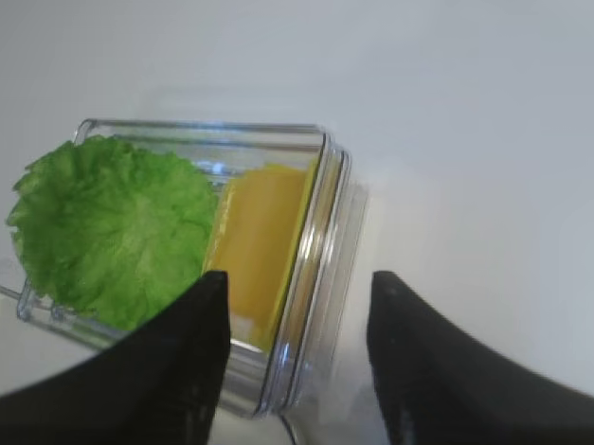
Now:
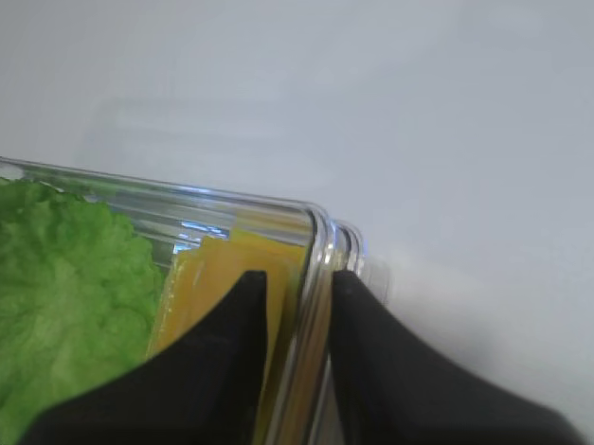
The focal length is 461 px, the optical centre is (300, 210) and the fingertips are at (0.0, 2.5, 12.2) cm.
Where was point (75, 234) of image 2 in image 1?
[149, 176]
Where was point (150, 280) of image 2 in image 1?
[207, 202]
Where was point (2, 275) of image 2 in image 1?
[99, 204]
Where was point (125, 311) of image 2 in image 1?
[189, 225]
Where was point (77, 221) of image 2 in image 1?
[150, 168]
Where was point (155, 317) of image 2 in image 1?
[212, 227]
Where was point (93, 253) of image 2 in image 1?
[164, 188]
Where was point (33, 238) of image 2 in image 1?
[120, 179]
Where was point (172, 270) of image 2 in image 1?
[224, 192]
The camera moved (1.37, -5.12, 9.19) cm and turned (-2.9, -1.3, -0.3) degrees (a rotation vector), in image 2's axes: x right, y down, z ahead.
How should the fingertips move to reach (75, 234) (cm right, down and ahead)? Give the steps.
Match in image 1: (149, 176)
Lens distortion: small
Corrected for the turn = (149, 176) rotated by (2.9, 1.3, 0.3) degrees = (160, 152)
Parallax in x = 160 - 75 = 85 px
Pixels from centre = 160 - 300 = -140 px
Depth = (focal length * move right - pixels from centre * move ahead) / parallax = (461 * 1.37 - (-140) * 9.19) / 85 = (631.57 - (-1286.6)) / 85 = 1918.17 / 85 = 22.6 cm
Right of the camera = (x - centre x) * depth / focal length = (75 - 300) * 22.6 / 461 = -11.0 cm
Down from the camera = (y - centre y) * depth / focal length = (234 - 210) * 22.6 / 461 = 1.2 cm
Offset = (right, down, depth) - fingertips = (-11.0, 1.2, 22.6) - (0.0, 2.5, 12.2) = (-11.0, -1.3, 10.4) cm
If I closed now, would that point be between the fingertips? no
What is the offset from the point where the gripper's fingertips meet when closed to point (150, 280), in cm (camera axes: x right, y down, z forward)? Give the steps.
Match in image 1: (207, 202)
Lens distortion: small
Corrected for the turn = (207, 202) rotated by (2.9, 1.3, 0.3) degrees = (218, 178)
Parallax in y = 178 - 280 = -102 px
Pixels from centre = 178 - 210 = -32 px
Depth = (focal length * move down - pixels from centre * move ahead) / parallax = (461 * (-5.12) - (-32) * 9.19) / (-102) = (-2360.32 - (-294.08)) / (-102) = -2066.24 / (-102) = 20.3 cm
Right of the camera = (x - centre x) * depth / focal length = (150 - 300) * 20.3 / 461 = -6.6 cm
Down from the camera = (y - centre y) * depth / focal length = (280 - 210) * 20.3 / 461 = 3.1 cm
Offset = (right, down, depth) - fingertips = (-6.6, 3.1, 20.3) - (0.0, 2.5, 12.2) = (-6.6, 0.6, 8.1) cm
If I closed now, would that point be between the fingertips? no
